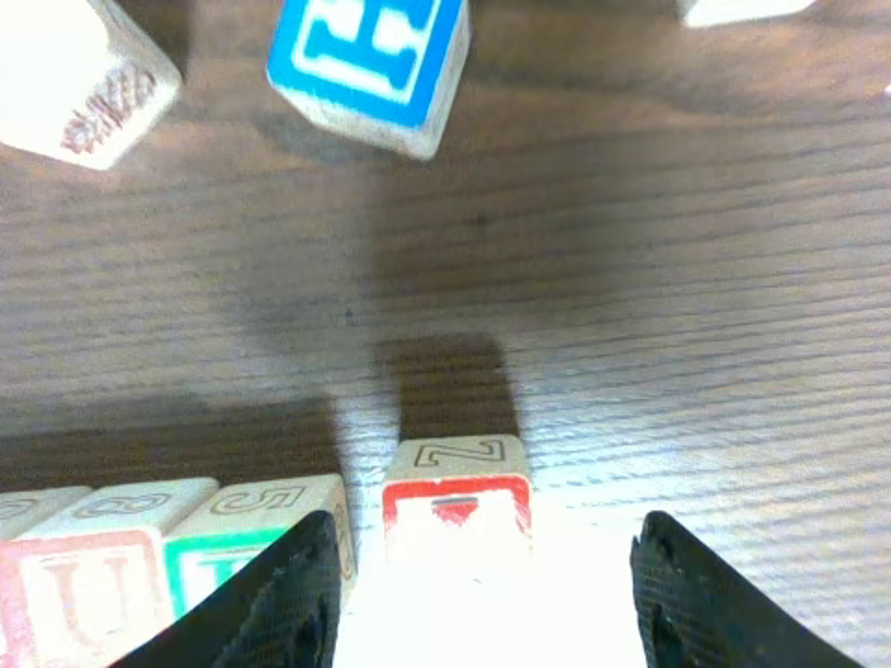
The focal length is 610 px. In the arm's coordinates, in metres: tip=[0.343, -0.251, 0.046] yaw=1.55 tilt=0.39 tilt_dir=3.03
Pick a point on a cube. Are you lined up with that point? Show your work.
Cube: pixel (244, 518)
Spot straight below the gripper: (472, 499)
Error right in the image ≈ -0.047 m
Error up in the image ≈ -0.007 m
Image right, in the arm's axes = (cos(yaw), sin(yaw)) = (cos(1.55), sin(1.55)) = (0.021, 1.000)
Image up, in the arm's axes = (-sin(yaw), cos(yaw)) = (-1.000, 0.021)
Move = error right × image right + error up × image up = -0.047 × (0.021, 1.000) + (-0.007) × (-1.000, 0.021) = (0.006, -0.047) m
New position = tip + move = (0.343, -0.251) + (0.006, -0.047) = (0.349, -0.298) m
Distance to move = √(0.006² + (-0.047)²) = 0.047 m
Lined up (within 0.02 m)? 0.047 ≥ 0.02, so no
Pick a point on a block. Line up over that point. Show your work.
Block: pixel (51, 65)
Spot straight below the gripper: (472, 499)
Error right in the image ≈ -0.078 m
Error up in the image ≈ 0.080 m
Image right, in the arm's axes = (cos(yaw), sin(yaw)) = (cos(1.55), sin(1.55)) = (0.021, 1.000)
Image up, in the arm's axes = (-sin(yaw), cos(yaw)) = (-1.000, 0.021)
Move = error right × image right + error up × image up = -0.078 × (0.021, 1.000) + 0.080 × (-1.000, 0.021) = (-0.082, -0.076) m
New position = tip + move = (0.343, -0.251) + (-0.082, -0.076) = (0.261, -0.327) m
Distance to move = √((-0.082)² + (-0.076)²) = 0.112 m
Already lined up (within 0.02 m)? 0.112 ≥ 0.02, so no
